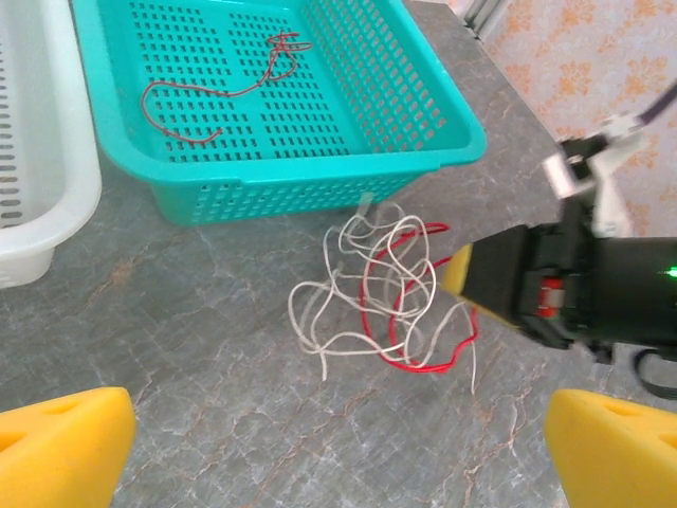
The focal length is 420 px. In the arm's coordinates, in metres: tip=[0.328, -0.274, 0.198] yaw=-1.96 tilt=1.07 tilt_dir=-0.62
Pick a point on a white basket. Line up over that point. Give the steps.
White basket: pixel (50, 175)
Going straight down, the gripper lands at: (220, 475)
Offset right in the image ≈ -0.123 m
Offset up in the image ≈ 0.142 m
Image right, in the arm's axes = (cos(yaw), sin(yaw)) = (cos(-1.96), sin(-1.96)) = (-0.379, -0.925)
Image up, in the arm's axes = (-sin(yaw), cos(yaw)) = (0.925, -0.379)
Move = offset right × image right + offset up × image up = -0.123 × (-0.379, -0.925) + 0.142 × (0.925, -0.379) = (0.178, 0.060) m
New position = tip + move = (0.328, -0.274) + (0.178, 0.060) = (0.506, -0.214) m
Distance to move = √(0.178² + 0.060²) = 0.188 m
Lined up before moving (within 0.02 m)? 0.188 ≥ 0.02, so no
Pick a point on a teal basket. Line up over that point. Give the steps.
Teal basket: pixel (370, 115)
Going straight down, the gripper lands at: (220, 475)
Offset right in the image ≈ 0.093 m
Offset up in the image ≈ 0.307 m
Image right, in the arm's axes = (cos(yaw), sin(yaw)) = (cos(-1.96), sin(-1.96)) = (-0.379, -0.925)
Image up, in the arm's axes = (-sin(yaw), cos(yaw)) = (0.925, -0.379)
Move = offset right × image right + offset up × image up = 0.093 × (-0.379, -0.925) + 0.307 × (0.925, -0.379) = (0.249, -0.202) m
New position = tip + move = (0.328, -0.274) + (0.249, -0.202) = (0.577, -0.476) m
Distance to move = √(0.249² + (-0.202)²) = 0.321 m
Lined up before moving (within 0.02 m)? 0.321 ≥ 0.02, so no
